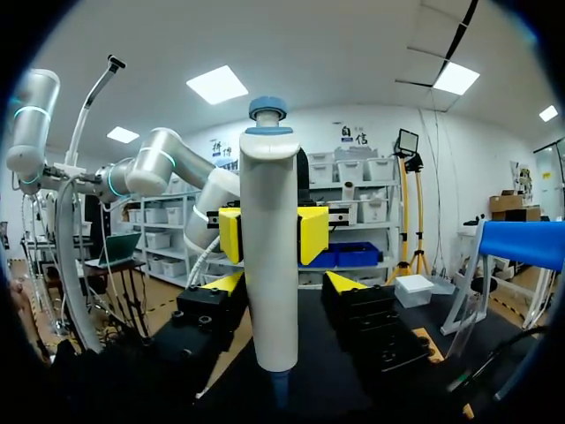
[request] Point (305,119) vs point (162,204): is the first one farther from the camera? Yes or no?
[reply] no
[request] Find the depth of point (310,300). Answer in meters. Just the number.
[reply] 0.59
[request] Point (162,204) to point (310,300), how far, in meters? Just the number.
[reply] 3.31
[request] From the camera, how far is point (399,226), in meters? Just the number.
[reply] 1.66
[request] Can you tell how far point (403,283) is from the camera, in meters? Just the number.
[reply] 0.48
[request] Straight-line distance, point (399,226) to point (311,49), in meters? Just the number.
[reply] 1.99
